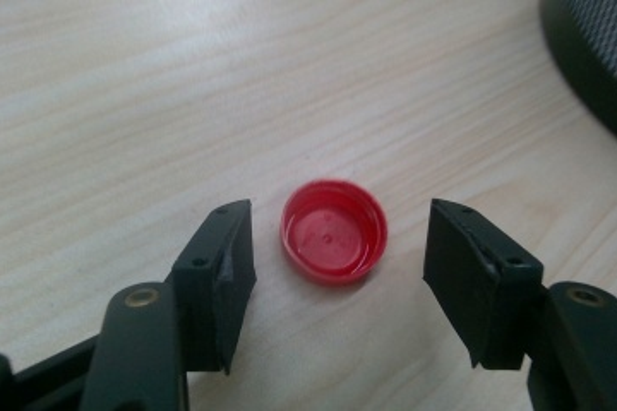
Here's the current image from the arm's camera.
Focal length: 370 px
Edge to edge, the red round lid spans 33 mm.
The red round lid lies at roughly 123 mm from the camera.
